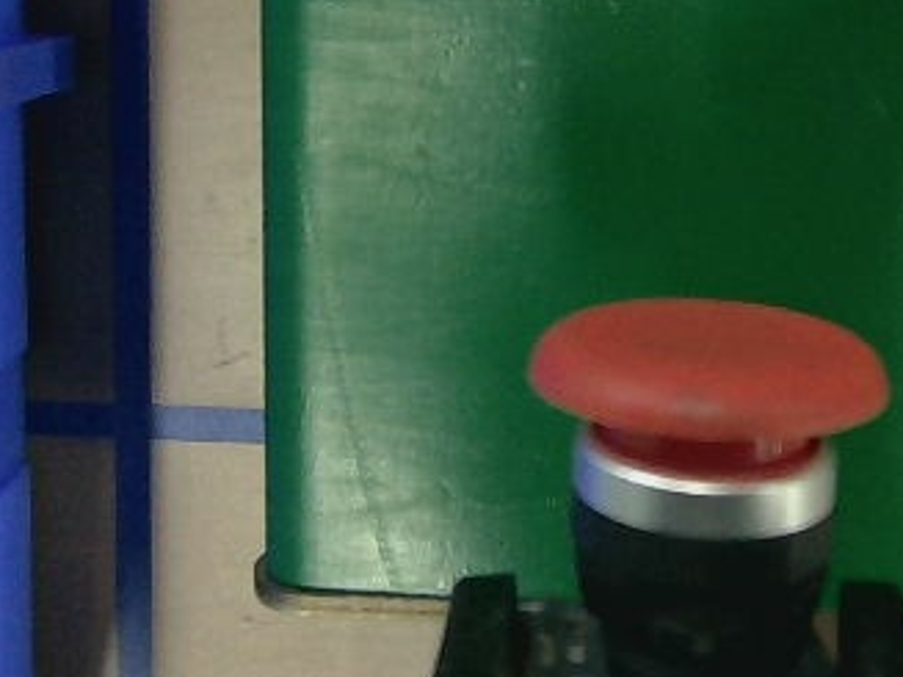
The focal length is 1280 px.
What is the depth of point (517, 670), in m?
0.14
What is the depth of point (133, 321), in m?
0.35
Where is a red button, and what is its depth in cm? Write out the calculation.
Position in the image: (708, 368)
Opposite edges: (536, 343), (887, 403)
Apparent span = √((887 - 536)² + (403 - 343)²) = 356 px
Actual span ≈ 4.0 cm
Distance = focal length × actual span / apparent span = 1280 × 4.0 / 356 = 14.4 cm
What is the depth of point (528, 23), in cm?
26.4
